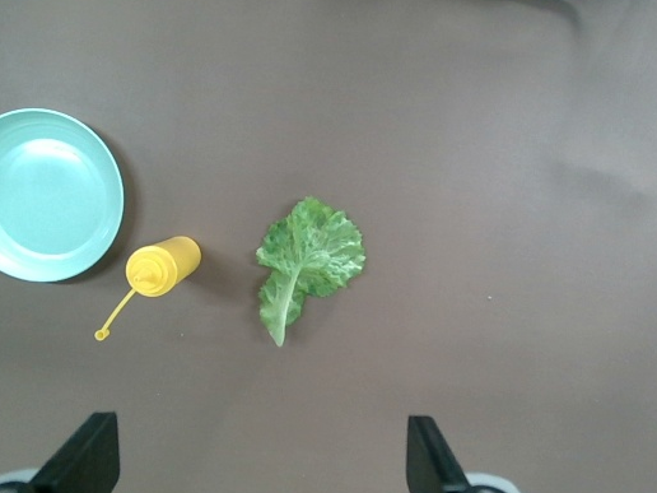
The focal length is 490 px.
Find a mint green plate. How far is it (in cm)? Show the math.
Position in the image: (37, 189)
Edge pixels: (37, 108), (37, 280)
Size in the image = 280 - 108 = 172 px
Real size ~ 19.9 cm
Distance from the camera = focal length * real size / size in the image = 490 * 19.9 / 172 = 56.7 cm
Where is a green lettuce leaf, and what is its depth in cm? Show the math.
Position in the image: (312, 249)
Edge pixels: (260, 300), (347, 219)
Size in the image = sqrt((347 - 260)**2 + (300 - 219)**2) = 119 px
Real size ~ 14.0 cm
Distance from the camera = focal length * real size / size in the image = 490 * 14.0 / 119 = 57.6 cm
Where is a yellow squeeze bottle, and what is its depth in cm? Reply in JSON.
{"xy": [159, 265], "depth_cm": 45.0}
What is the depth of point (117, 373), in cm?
61.3
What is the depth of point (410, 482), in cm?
14.3
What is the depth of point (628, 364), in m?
0.611
